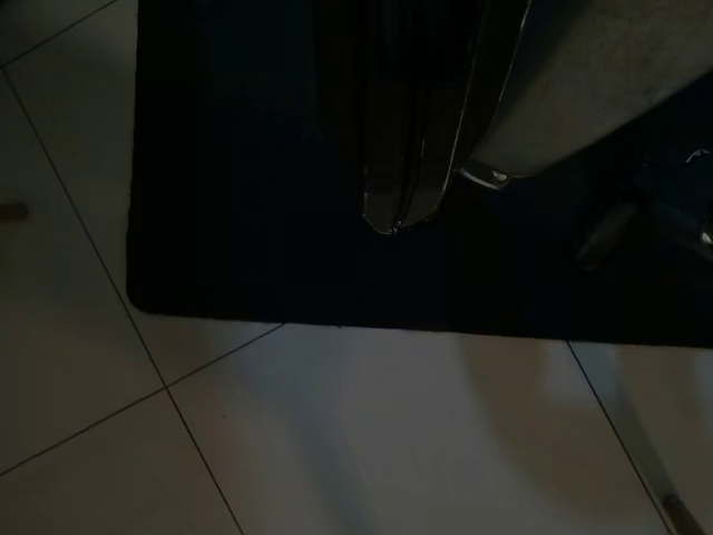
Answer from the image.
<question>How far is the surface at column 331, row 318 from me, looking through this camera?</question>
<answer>Its depth is about 68.9cm.</answer>
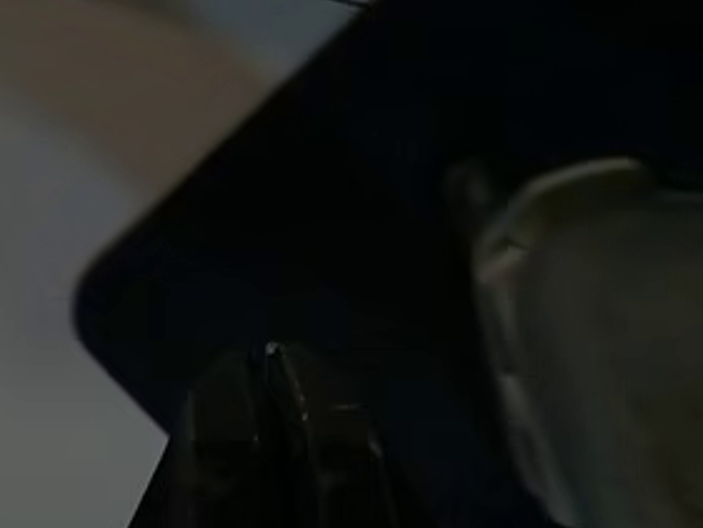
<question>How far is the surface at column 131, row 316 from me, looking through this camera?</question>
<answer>Its depth is about 58.9cm.</answer>
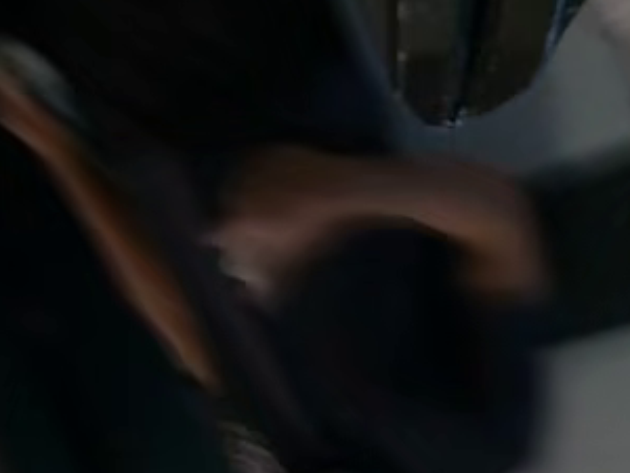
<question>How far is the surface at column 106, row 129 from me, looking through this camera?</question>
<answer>Its depth is about 100.4cm.</answer>
